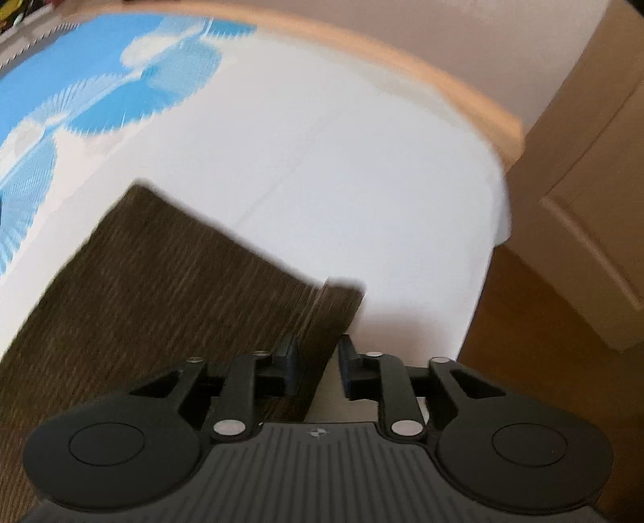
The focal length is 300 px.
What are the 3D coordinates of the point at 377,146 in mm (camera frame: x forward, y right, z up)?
(277, 56, 122)

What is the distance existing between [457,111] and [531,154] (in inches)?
20.55

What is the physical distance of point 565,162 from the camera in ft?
1.920

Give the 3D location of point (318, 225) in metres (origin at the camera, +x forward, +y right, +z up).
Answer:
(0.224, -0.001, 0.033)

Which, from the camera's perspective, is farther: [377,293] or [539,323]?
[539,323]

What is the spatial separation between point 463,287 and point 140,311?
0.766ft

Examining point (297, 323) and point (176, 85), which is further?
point (176, 85)

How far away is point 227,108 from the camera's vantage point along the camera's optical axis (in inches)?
11.19

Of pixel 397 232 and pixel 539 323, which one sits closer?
pixel 397 232

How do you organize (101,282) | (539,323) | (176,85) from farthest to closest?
1. (539,323)
2. (176,85)
3. (101,282)

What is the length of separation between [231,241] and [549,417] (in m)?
0.198

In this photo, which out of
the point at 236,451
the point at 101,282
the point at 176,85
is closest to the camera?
the point at 236,451

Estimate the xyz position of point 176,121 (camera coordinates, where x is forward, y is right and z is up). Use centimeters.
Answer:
(26.9, -15.5, 16.0)

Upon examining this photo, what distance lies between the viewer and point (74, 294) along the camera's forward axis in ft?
0.541

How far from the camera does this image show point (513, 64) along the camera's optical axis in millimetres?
500

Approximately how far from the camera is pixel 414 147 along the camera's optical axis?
0.284 meters

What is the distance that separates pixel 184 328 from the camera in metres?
0.171

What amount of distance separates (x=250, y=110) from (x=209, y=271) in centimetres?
19.8

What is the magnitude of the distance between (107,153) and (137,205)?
116 millimetres

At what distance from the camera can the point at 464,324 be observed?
0.661ft

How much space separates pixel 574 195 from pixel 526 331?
45.6 centimetres

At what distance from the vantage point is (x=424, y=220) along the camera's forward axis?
0.239 meters

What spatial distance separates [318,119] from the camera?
0.288 m
